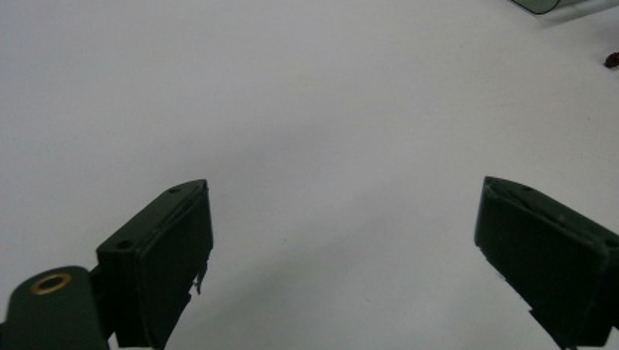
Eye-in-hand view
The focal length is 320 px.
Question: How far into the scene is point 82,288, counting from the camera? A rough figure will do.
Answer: The range from the camera to point 82,288 is 6 cm.

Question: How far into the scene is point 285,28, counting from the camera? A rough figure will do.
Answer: The range from the camera to point 285,28 is 25 cm.

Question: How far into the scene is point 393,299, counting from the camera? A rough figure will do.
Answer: The range from the camera to point 393,299 is 13 cm.

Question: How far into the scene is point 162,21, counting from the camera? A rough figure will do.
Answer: The range from the camera to point 162,21 is 24 cm.

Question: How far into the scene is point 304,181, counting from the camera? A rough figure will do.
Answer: The range from the camera to point 304,181 is 16 cm.

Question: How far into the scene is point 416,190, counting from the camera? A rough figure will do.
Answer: The range from the camera to point 416,190 is 17 cm.

